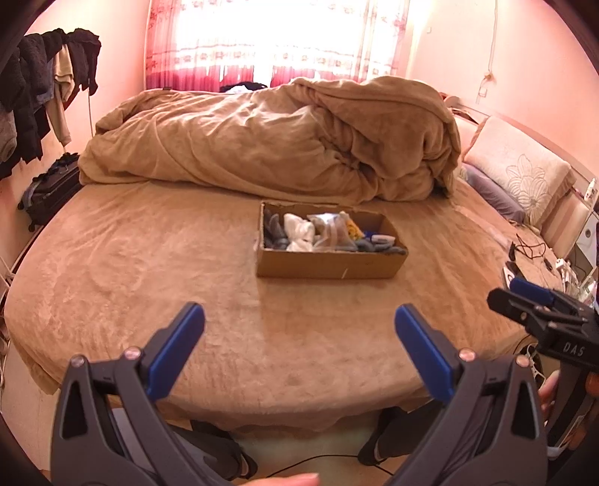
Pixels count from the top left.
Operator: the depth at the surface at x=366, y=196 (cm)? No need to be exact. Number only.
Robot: 60
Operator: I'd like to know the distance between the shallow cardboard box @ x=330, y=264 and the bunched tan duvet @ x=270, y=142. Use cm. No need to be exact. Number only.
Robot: 32
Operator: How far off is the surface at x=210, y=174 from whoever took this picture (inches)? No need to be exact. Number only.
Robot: 20
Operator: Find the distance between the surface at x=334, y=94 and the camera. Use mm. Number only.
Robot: 466
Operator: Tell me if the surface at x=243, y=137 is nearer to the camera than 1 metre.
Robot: Yes
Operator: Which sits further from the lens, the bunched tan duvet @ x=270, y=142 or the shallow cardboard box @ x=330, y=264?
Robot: bunched tan duvet
